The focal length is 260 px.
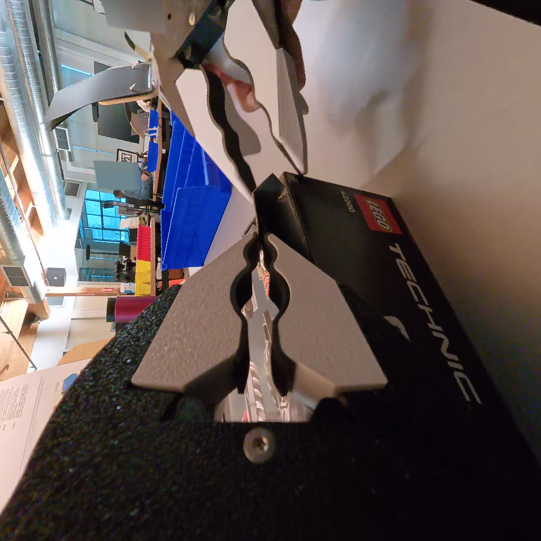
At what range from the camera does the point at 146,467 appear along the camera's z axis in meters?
0.047

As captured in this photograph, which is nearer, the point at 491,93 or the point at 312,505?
the point at 312,505

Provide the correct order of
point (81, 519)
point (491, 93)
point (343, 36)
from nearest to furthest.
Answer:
point (81, 519) < point (491, 93) < point (343, 36)

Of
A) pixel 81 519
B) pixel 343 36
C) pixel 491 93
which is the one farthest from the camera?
pixel 343 36

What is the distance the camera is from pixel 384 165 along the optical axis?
0.649 ft

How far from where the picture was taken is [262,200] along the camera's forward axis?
0.520 ft

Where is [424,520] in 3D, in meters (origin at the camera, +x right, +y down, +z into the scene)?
(0.024, 0.039, 0.043)

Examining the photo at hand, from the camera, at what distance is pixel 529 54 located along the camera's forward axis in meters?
0.127

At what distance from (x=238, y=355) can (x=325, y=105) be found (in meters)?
0.274

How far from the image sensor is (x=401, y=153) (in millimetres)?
185

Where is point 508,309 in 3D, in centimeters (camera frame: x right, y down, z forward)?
(11.5, 1.9, 13.3)

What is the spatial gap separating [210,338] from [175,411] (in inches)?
0.82

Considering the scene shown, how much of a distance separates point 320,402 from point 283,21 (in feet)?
0.610

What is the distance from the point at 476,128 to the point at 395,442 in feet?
0.553

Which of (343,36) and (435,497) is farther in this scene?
(343,36)

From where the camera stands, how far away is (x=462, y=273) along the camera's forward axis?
150 millimetres

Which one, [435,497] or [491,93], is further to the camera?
[491,93]

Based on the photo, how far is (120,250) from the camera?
15.352 ft

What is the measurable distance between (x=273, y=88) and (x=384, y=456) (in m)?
0.165

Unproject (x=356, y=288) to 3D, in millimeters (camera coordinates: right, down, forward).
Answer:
(43, 9, 134)

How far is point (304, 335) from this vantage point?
0.078m

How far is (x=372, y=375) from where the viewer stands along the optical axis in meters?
0.068

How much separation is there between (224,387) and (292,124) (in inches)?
5.51
